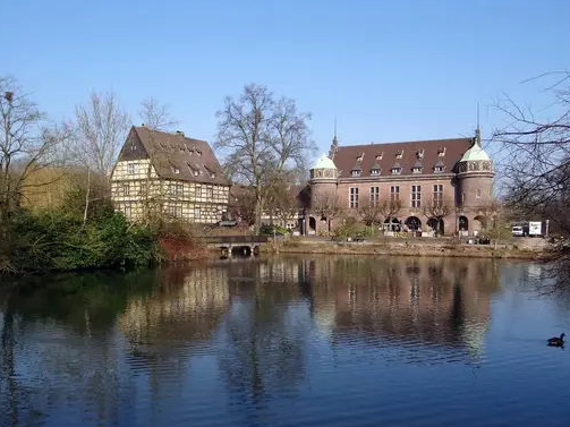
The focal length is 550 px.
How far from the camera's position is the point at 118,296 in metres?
21.9

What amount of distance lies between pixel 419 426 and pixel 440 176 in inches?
2060

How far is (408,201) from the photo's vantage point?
60536 mm

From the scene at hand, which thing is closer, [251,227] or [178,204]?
[178,204]

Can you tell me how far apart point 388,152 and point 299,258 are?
26.4 meters

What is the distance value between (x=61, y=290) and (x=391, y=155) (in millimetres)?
47101

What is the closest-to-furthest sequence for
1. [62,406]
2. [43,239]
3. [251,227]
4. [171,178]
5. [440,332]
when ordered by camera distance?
[62,406] < [440,332] < [43,239] < [171,178] < [251,227]

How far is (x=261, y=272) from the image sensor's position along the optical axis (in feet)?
104

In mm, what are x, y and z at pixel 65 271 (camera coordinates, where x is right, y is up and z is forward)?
(-11877, -3123, 29152)

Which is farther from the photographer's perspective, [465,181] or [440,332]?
[465,181]

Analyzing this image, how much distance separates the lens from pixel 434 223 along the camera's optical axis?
58.6 meters

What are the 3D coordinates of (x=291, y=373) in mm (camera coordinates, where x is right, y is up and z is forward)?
(145, -3439, 11740)

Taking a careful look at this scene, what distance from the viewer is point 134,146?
50.1 metres

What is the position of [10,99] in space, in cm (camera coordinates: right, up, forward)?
(-1399, 584, 2748)

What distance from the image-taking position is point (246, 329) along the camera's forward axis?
15847 millimetres

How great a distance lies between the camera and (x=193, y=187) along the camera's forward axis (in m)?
53.6

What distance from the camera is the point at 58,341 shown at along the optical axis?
13.9 meters

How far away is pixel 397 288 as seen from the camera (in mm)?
25065

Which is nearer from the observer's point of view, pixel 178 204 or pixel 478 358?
pixel 478 358

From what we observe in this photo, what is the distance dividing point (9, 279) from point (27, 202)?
6.94m

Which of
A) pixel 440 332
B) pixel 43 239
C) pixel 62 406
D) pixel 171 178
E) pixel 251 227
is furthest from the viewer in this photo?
pixel 251 227

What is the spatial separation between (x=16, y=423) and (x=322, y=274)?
2276 cm

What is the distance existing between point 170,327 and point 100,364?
12.6 ft
